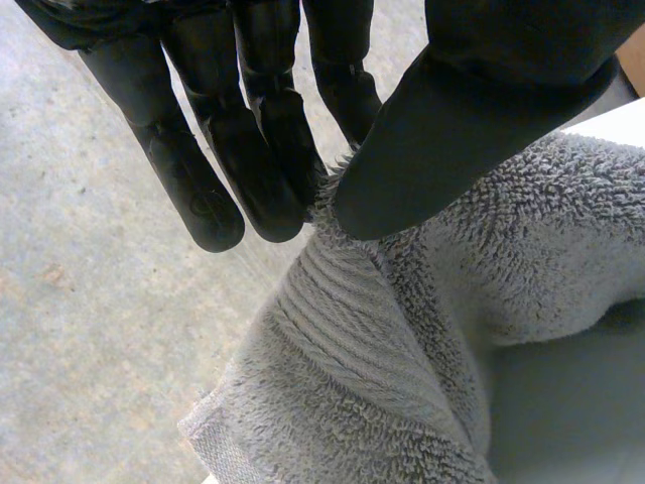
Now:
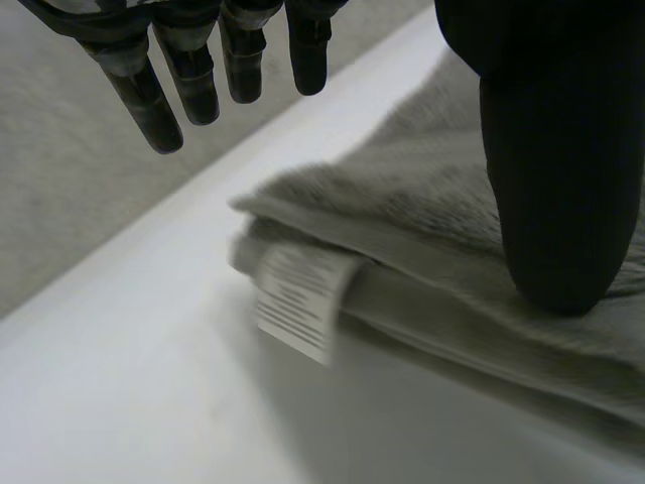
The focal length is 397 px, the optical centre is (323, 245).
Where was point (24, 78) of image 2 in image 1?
[202, 297]
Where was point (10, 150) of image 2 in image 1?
[192, 354]
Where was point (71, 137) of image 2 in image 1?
[232, 335]
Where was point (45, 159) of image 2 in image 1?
[215, 356]
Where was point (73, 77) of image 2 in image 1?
[233, 288]
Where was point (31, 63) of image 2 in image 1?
[207, 285]
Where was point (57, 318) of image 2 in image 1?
out of view
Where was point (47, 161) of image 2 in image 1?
[217, 357]
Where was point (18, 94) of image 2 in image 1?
[198, 310]
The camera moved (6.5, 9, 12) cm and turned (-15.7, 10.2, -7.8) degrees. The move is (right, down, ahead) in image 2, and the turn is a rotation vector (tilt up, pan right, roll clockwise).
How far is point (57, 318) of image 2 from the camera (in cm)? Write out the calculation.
Match in image 1: out of view, so can't triangulate
Depth by eye ≈ 49.3 cm
